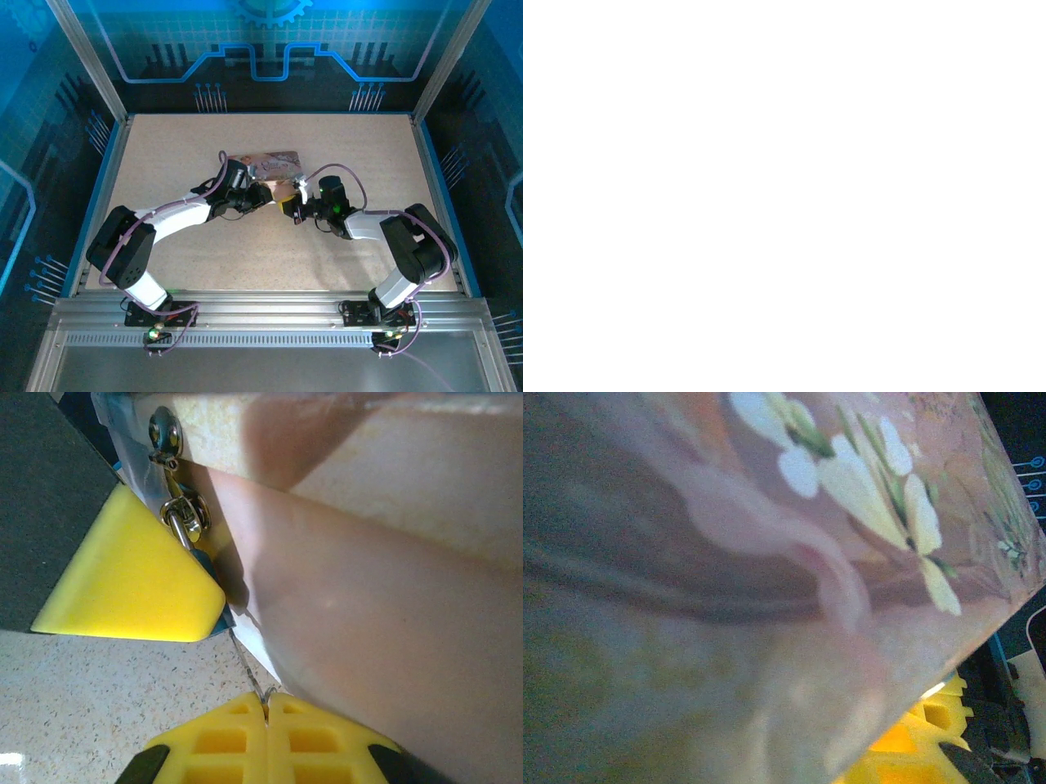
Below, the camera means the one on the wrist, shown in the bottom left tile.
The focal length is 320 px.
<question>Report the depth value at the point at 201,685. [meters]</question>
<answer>0.217 meters.</answer>
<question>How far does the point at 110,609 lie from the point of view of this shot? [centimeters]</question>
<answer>6.8 centimeters.</answer>
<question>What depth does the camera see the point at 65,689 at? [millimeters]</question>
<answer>278 millimeters.</answer>
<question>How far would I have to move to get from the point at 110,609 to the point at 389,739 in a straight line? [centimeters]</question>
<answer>6.5 centimeters.</answer>
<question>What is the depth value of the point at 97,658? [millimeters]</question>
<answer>284 millimeters.</answer>
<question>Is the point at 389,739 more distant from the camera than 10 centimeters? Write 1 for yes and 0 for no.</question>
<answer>0</answer>
